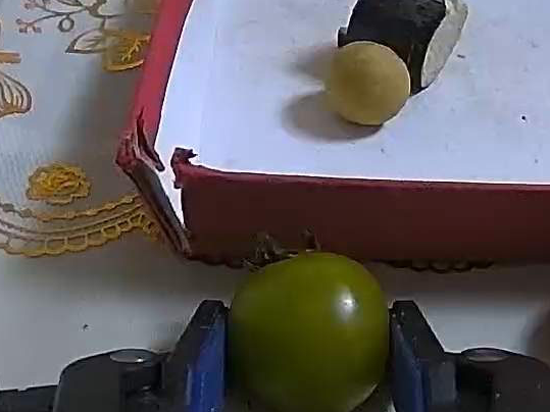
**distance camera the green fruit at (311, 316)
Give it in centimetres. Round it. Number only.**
14

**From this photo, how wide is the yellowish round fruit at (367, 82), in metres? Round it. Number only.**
0.03

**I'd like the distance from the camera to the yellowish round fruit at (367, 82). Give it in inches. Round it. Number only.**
9

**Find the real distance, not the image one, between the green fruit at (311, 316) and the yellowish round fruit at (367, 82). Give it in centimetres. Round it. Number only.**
11

